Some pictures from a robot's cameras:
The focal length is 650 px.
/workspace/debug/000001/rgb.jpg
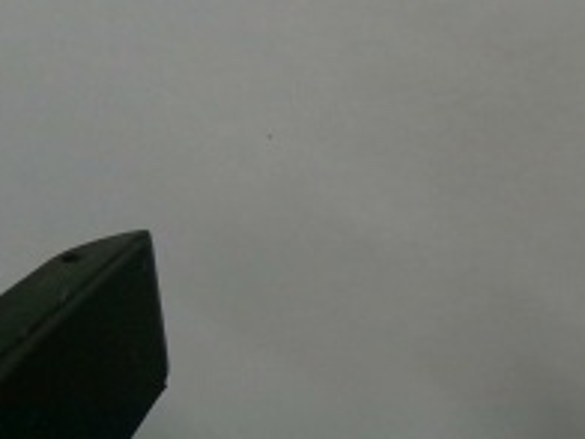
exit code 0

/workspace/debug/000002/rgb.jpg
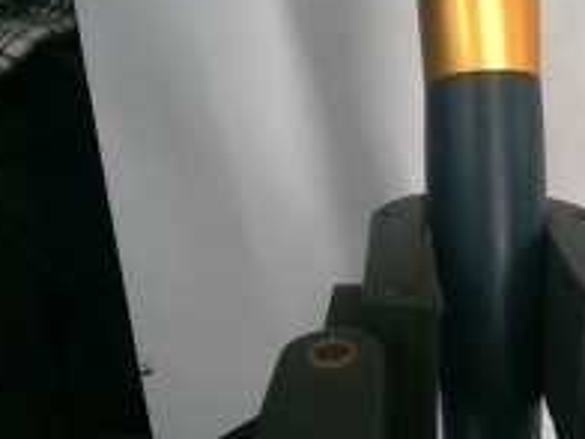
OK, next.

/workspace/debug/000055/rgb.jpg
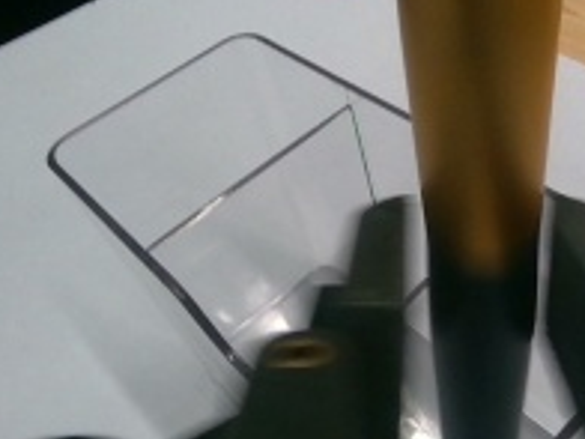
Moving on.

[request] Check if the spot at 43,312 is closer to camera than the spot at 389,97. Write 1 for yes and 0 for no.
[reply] 1
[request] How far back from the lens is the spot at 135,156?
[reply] 0.175 metres.
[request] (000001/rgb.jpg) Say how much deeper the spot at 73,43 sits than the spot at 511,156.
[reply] 0.057 metres.
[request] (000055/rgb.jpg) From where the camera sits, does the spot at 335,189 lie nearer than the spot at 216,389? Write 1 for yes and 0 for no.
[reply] 1
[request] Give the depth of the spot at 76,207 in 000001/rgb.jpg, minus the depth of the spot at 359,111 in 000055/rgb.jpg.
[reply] 0.042 metres.
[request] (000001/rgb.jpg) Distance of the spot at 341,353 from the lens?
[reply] 0.160 metres.
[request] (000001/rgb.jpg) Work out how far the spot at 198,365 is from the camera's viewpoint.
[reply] 0.169 metres.
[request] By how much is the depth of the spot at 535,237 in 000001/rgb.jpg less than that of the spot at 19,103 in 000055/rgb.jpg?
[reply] 0.226 metres.
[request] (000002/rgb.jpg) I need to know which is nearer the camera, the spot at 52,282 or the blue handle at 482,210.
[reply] The blue handle at 482,210.
